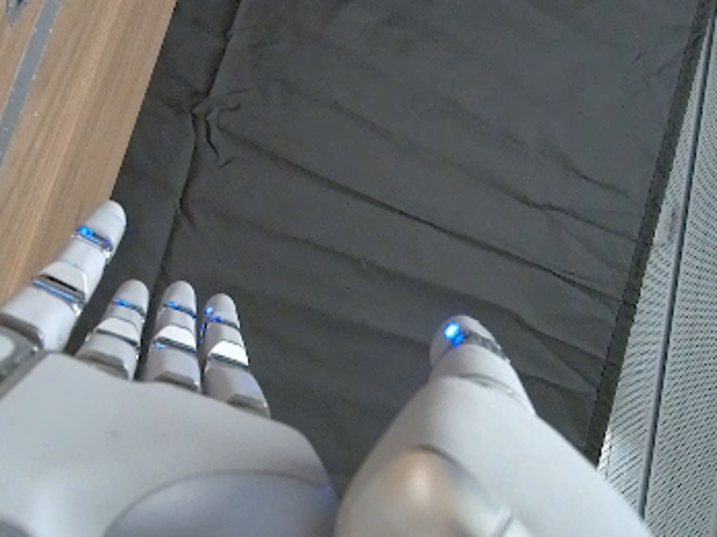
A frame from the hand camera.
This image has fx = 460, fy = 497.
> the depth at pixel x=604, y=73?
34.6 inches
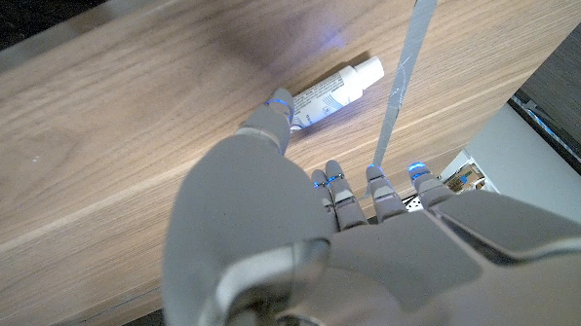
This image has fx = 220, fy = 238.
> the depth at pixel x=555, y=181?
49.4 inches
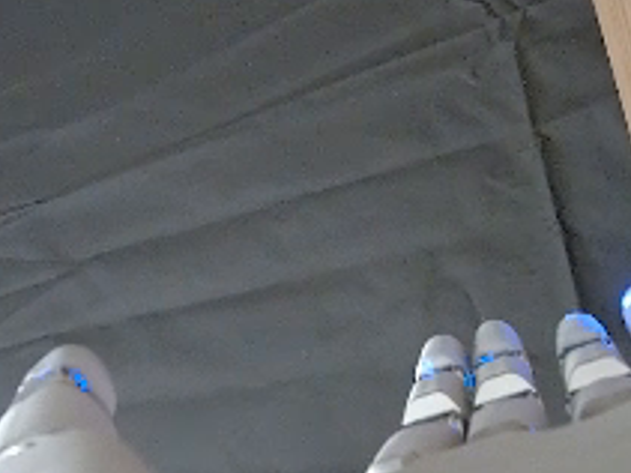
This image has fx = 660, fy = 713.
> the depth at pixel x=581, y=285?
24.7 inches
